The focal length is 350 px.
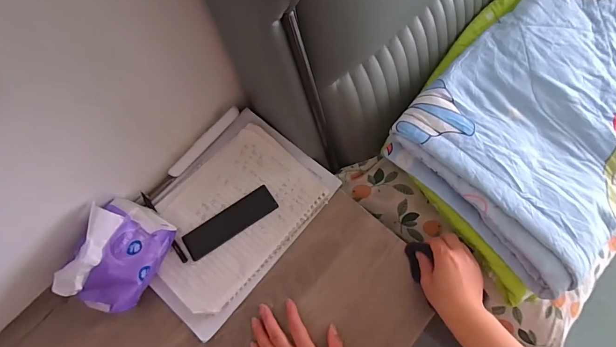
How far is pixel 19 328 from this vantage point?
0.490m

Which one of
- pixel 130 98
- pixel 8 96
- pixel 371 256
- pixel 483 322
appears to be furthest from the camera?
pixel 371 256

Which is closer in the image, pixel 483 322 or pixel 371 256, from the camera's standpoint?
pixel 483 322

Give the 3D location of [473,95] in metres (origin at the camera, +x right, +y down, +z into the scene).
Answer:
(0.233, -0.110, 0.480)

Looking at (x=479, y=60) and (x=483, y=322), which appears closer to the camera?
(x=483, y=322)

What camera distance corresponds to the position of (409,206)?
0.560 m

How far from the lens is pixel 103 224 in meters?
0.443

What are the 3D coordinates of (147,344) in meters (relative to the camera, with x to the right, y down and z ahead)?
(-0.215, 0.230, 0.479)

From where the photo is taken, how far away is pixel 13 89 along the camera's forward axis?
315 mm

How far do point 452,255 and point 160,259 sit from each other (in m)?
0.388

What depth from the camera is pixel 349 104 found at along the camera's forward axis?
48.6cm

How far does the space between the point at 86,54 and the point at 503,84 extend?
0.523 m

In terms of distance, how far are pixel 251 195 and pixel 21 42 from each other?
305mm

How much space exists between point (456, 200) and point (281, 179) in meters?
0.256

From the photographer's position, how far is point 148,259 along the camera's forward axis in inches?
18.12

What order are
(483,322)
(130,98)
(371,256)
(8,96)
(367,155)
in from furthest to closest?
(367,155)
(371,256)
(130,98)
(483,322)
(8,96)

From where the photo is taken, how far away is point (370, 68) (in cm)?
47.4

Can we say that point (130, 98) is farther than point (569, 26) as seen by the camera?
No

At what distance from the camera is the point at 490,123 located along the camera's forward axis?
1.529ft

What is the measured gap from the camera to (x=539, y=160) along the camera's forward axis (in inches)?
18.04

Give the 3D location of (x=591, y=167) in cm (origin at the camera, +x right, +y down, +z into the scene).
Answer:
(39.2, -0.8, 46.5)

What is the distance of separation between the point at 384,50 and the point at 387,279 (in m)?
0.317

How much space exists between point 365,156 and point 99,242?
0.396 metres
